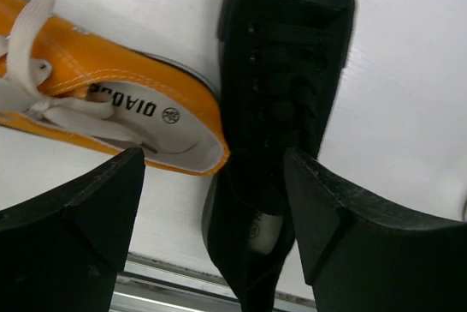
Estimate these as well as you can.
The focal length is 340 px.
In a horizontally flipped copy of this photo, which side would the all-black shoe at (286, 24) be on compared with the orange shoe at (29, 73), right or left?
left
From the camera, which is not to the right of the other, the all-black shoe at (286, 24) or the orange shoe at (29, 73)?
the orange shoe
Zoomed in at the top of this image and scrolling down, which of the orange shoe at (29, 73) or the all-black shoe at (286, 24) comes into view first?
the all-black shoe
